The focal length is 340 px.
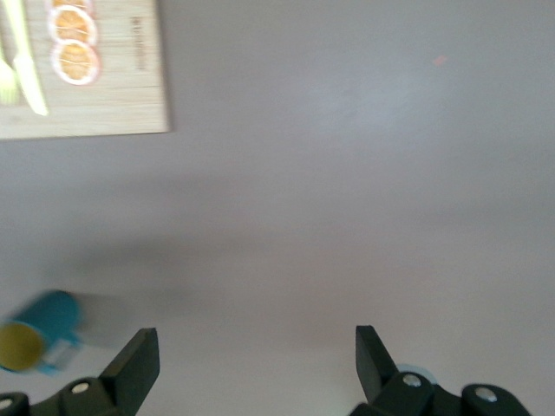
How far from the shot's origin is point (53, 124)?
0.479 m

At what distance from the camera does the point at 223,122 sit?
50.2 centimetres

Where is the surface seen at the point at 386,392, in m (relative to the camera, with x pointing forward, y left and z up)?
(0.100, -0.032, -0.055)

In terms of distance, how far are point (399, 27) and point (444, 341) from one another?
53.2 centimetres

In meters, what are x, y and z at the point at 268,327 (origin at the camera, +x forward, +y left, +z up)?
(0.578, 0.019, -0.203)

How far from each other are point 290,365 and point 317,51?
1.709ft

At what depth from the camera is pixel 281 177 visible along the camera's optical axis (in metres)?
0.524

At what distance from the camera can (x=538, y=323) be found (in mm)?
601

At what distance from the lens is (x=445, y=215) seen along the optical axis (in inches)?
21.63

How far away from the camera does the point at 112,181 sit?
51.2cm

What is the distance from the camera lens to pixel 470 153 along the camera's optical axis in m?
0.529

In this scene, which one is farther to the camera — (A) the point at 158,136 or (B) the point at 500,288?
(B) the point at 500,288

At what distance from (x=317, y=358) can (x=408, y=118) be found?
43.3 cm

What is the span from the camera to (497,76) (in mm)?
506

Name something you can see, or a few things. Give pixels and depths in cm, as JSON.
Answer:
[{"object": "cup", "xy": [38, 332], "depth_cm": 45.4}]

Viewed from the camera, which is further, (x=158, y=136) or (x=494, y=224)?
(x=494, y=224)

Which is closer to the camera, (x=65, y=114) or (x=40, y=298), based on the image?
(x=65, y=114)

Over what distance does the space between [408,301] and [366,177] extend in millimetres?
232
